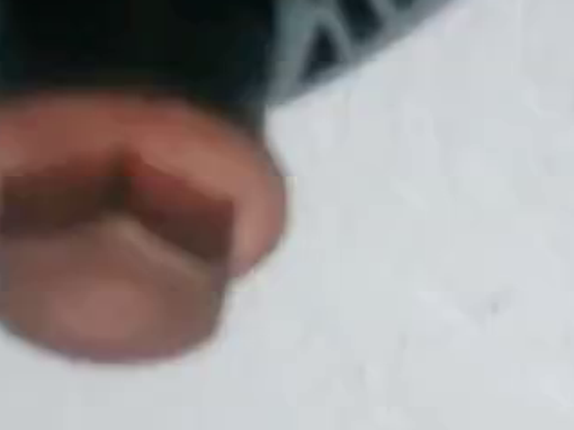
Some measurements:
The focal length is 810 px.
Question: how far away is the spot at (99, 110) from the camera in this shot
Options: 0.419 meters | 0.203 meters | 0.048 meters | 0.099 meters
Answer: 0.099 meters

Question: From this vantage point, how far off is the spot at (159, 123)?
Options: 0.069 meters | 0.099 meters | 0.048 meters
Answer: 0.099 meters

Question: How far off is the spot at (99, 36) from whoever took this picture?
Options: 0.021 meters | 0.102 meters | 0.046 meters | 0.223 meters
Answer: 0.102 meters

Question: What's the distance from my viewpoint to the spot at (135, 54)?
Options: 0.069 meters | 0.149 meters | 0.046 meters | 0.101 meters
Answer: 0.101 meters

